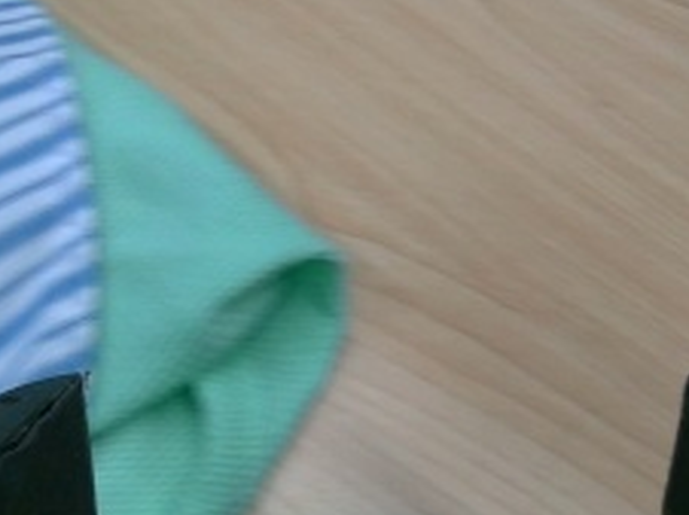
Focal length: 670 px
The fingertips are 4.4 centimeters off the table.
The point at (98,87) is 2.1 centimeters above the table.
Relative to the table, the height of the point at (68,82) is 2.3 centimeters.
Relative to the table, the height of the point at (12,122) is 2.2 centimeters.
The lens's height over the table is 14.8 centimeters.
